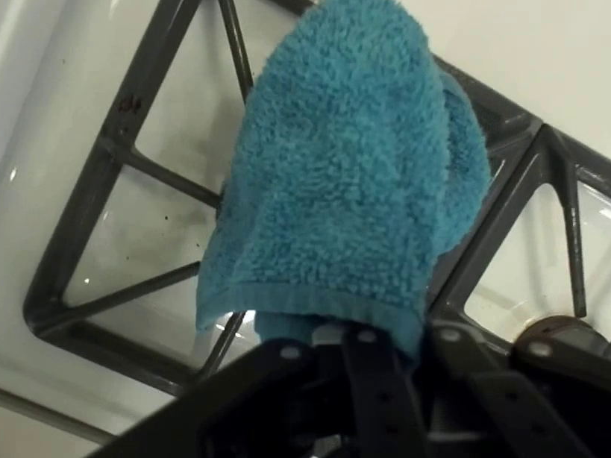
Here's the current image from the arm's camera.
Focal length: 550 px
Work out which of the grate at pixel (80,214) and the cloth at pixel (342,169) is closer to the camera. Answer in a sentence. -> Of the two, the grate at pixel (80,214) and the cloth at pixel (342,169), the one nearest the camera is the cloth.
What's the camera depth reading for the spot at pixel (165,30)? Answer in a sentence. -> The distance from the camera to the spot at pixel (165,30) is 0.315 meters.
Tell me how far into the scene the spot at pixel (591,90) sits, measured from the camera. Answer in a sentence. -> The z-distance from the camera to the spot at pixel (591,90) is 0.345 meters.
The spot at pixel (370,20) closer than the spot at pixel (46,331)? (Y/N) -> Y
